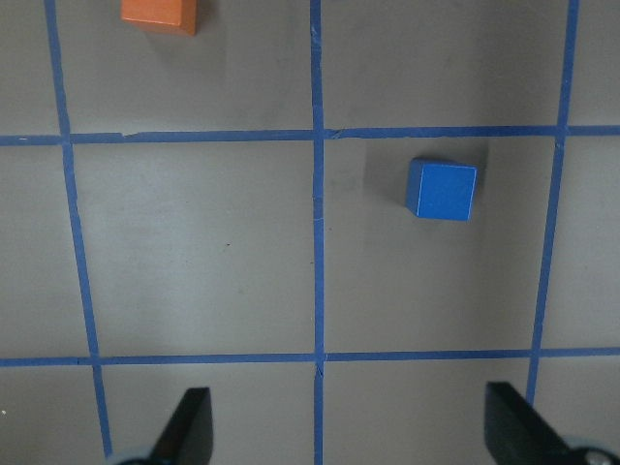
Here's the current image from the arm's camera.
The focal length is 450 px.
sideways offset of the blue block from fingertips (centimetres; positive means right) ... +10.2
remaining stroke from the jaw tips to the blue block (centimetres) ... 25.2
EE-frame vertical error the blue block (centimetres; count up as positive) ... +7.0
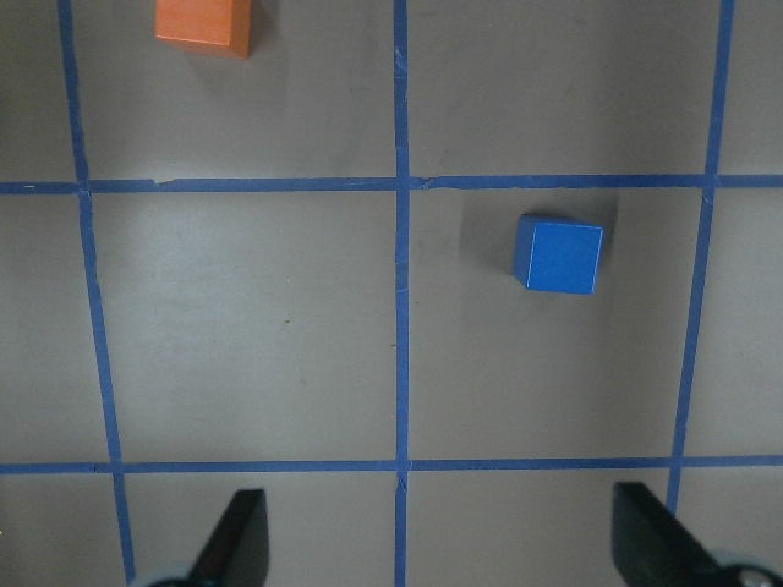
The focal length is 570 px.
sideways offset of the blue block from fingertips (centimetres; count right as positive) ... +10.3
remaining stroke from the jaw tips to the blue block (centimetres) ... 25.0
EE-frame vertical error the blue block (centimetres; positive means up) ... +6.1
